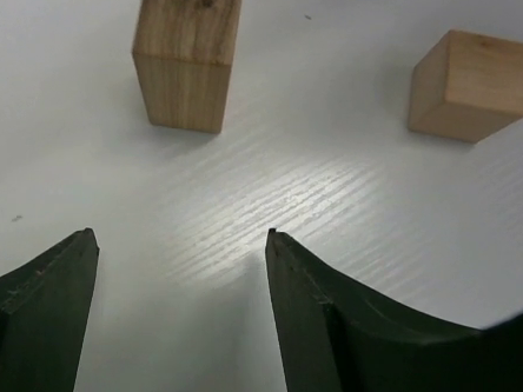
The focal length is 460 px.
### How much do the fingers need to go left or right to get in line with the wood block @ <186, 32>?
Maybe 0.3 centimeters right.

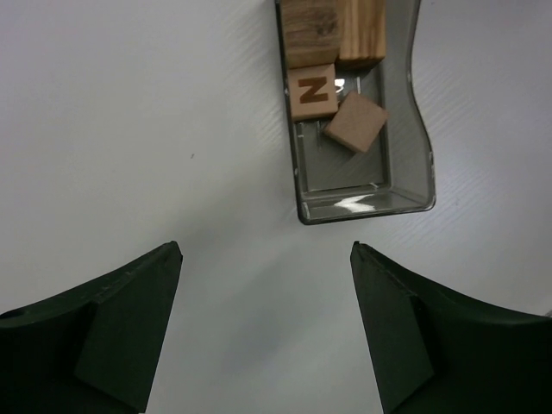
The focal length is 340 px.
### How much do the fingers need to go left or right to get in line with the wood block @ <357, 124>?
Maybe 5.8 centimeters right.

